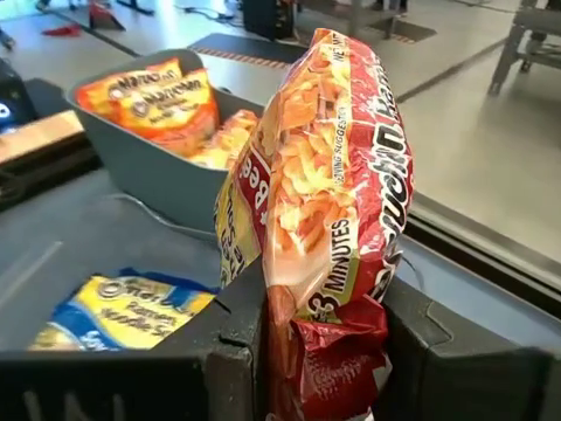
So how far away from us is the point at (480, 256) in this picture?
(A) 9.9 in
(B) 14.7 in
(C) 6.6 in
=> (B) 14.7 in
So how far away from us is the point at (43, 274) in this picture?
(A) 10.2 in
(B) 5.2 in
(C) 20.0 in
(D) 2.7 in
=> (A) 10.2 in
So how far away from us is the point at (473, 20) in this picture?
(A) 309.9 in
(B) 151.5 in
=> (B) 151.5 in
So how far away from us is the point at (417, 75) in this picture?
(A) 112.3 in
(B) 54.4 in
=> (A) 112.3 in
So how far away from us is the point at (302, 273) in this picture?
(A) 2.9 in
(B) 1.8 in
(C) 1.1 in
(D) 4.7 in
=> (A) 2.9 in
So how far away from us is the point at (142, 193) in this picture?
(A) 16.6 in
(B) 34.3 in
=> (A) 16.6 in
